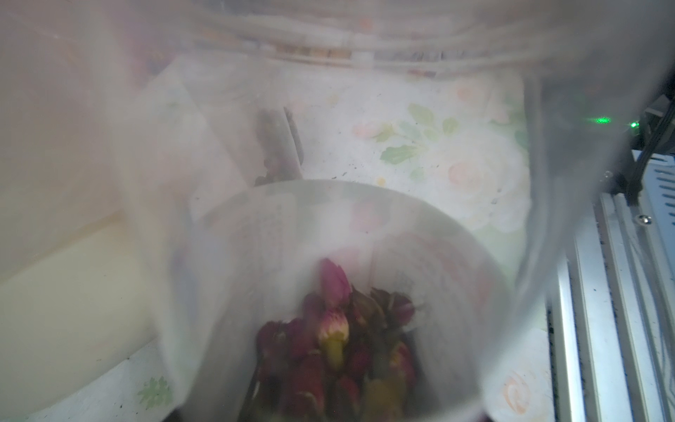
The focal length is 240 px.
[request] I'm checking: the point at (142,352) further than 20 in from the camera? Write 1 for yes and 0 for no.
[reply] 0
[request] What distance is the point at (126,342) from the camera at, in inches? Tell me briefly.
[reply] 8 in, roughly.
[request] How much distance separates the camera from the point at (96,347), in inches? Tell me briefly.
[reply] Roughly 7 in.
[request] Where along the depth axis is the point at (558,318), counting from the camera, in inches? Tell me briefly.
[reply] 8 in, roughly.
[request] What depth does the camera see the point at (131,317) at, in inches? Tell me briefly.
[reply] Maybe 8 in.
